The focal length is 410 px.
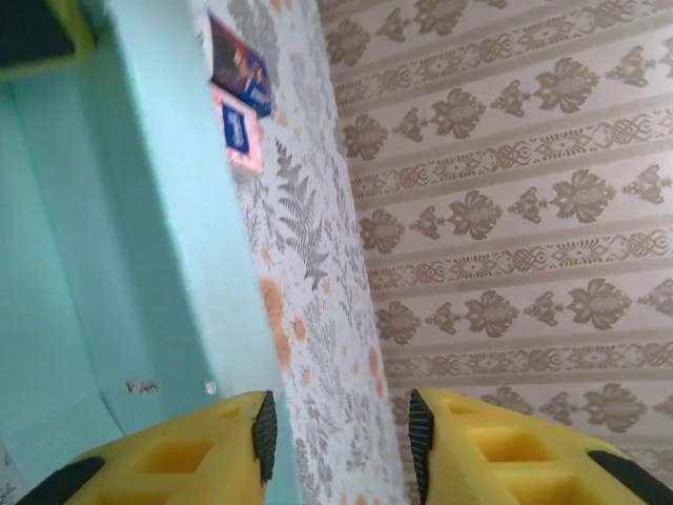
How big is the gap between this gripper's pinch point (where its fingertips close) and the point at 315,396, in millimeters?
322

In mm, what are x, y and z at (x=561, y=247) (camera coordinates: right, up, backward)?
(291, 6, -537)

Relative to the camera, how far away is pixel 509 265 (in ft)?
1.843

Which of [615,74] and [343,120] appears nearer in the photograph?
[615,74]

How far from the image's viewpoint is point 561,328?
548 mm

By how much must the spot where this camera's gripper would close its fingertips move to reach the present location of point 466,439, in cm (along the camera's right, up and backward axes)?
(2.0, 0.5, 2.7)

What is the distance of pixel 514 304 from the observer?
565mm

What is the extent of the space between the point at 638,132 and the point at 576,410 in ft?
1.209

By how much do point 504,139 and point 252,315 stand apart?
51.4 cm

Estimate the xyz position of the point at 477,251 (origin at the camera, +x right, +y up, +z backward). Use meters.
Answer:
(0.194, 0.000, -0.574)

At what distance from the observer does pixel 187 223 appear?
105 millimetres

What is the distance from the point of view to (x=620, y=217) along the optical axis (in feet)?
1.669

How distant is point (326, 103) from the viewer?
54.6 cm

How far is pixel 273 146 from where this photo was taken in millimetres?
393

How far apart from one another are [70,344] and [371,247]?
48.3 centimetres

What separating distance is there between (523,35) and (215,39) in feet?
1.393

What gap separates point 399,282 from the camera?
0.618 metres

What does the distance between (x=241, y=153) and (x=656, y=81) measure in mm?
502

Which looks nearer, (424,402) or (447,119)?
(424,402)

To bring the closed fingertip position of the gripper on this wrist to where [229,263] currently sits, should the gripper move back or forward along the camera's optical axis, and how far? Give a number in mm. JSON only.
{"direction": "forward", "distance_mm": 27}

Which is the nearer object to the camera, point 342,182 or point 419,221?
point 342,182

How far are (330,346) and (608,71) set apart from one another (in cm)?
47.0

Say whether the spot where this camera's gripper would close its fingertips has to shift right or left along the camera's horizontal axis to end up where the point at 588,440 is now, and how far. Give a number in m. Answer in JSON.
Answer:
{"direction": "right", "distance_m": 0.039}

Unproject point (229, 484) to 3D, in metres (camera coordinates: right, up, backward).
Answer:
(-0.016, -0.033, -0.058)

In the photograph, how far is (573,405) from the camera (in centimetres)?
55.3
